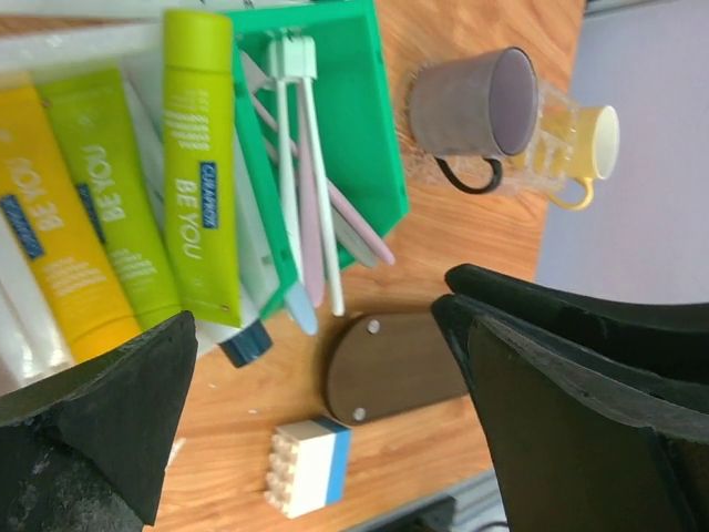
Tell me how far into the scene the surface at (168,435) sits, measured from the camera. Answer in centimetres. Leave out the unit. 12.3
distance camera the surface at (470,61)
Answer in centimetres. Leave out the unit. 40.8
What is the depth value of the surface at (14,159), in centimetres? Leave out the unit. 20.7
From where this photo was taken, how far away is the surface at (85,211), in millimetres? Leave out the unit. 217
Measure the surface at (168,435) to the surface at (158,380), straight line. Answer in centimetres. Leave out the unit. 1.8
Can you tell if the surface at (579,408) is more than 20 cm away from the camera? No
